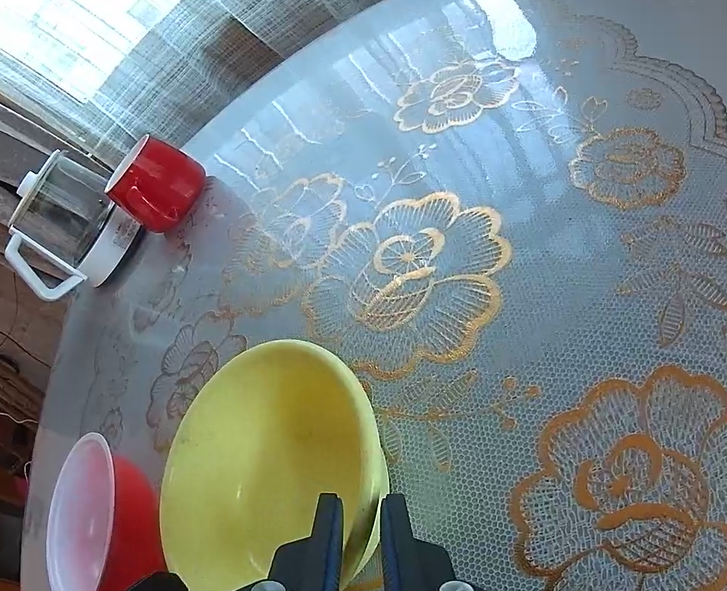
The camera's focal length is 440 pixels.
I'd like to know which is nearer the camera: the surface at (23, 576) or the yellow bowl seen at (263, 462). The nearer one is the yellow bowl seen at (263, 462).
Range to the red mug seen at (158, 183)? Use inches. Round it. Depth: 16 inches.
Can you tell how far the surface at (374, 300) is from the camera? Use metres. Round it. The surface at (374, 300) sits about 0.22 metres away.
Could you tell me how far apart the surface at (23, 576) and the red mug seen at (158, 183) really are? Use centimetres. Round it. The distance is about 50 centimetres.
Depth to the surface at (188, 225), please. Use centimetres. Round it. Roughly 42 centimetres from the viewpoint.
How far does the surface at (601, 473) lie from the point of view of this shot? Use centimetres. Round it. It's roughly 12 centimetres from the lens.
